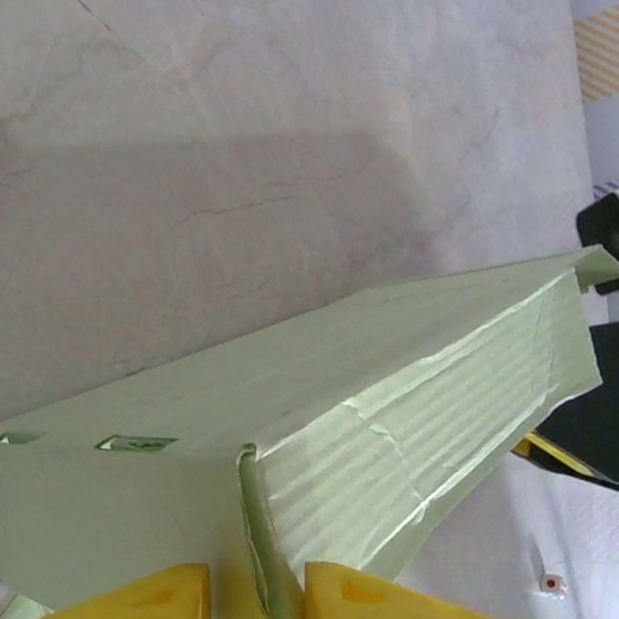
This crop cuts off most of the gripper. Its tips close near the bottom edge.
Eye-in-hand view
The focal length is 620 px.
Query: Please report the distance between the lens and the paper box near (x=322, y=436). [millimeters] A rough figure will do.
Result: about 97 mm
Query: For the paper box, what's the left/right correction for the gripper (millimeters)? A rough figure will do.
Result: 11 mm right
